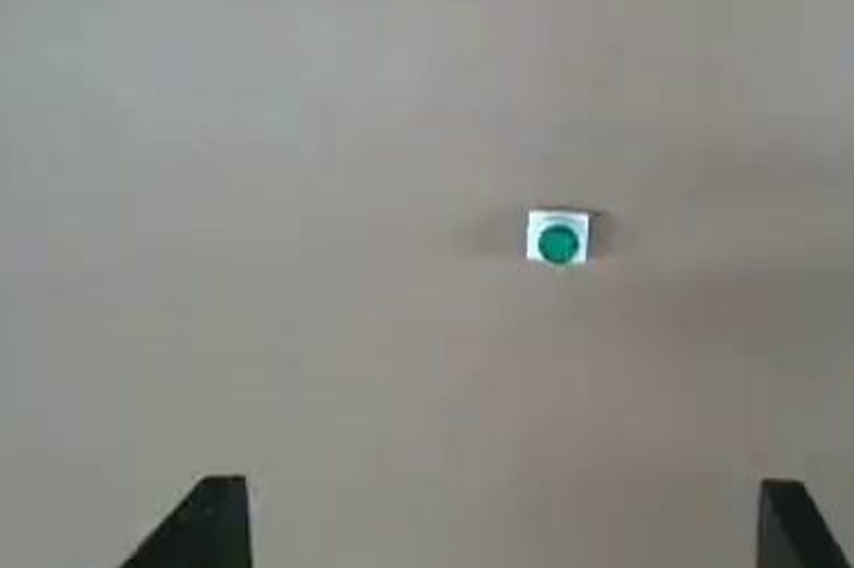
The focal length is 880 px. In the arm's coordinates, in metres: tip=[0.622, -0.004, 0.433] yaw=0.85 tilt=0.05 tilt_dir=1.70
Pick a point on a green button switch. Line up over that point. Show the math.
Green button switch: pixel (559, 244)
Spot straight below the gripper: (534, 237)
Error right in the picture ≈ 0.015 m
Error up in the picture ≈ -0.003 m
Picture right, in the arm's axes = (cos(yaw), sin(yaw)) = (cos(0.85), sin(0.85)) = (0.660, 0.751)
Picture up, in the arm's axes = (-sin(yaw), cos(yaw)) = (-0.751, 0.660)
Move = error right × picture right + error up × picture up = 0.015 × (0.660, 0.751) + (-0.003) × (-0.751, 0.660) = (0.012, 0.009) m
New position = tip + move = (0.622, -0.004) + (0.012, 0.009) = (0.634, 0.005) m
Distance to move = √(0.012² + 0.009²) = 0.015 m
Lined up before moving (within 0.02 m)? 0.015 < 0.02, so yes
